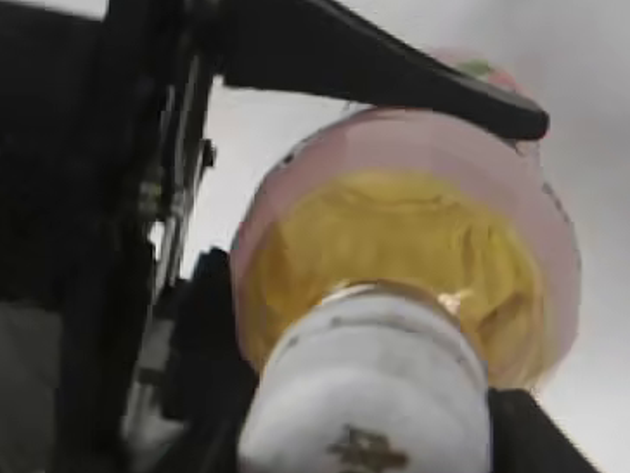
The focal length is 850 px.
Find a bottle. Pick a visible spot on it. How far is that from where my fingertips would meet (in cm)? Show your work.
Where the fingertips would meet: at (373, 451), depth ≈ 12.1 cm
Bottle: at (405, 269), depth ≈ 13.4 cm
Forward = object depth - fingertip depth = 13.4 - 12.1 = 1.3 cm
Right of the fingertips ≈ 0.5 cm
Down from the fingertips ≈ -2.6 cm
Straight-line distance = √(forward² + right² + down²) = √(1.3² + 0.5² + (-2.6)²) = 2.9 cm
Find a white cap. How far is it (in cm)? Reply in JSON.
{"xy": [364, 442], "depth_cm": 9.7}
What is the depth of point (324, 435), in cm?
9.7
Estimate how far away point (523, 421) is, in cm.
10.4
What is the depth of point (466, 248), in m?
0.135
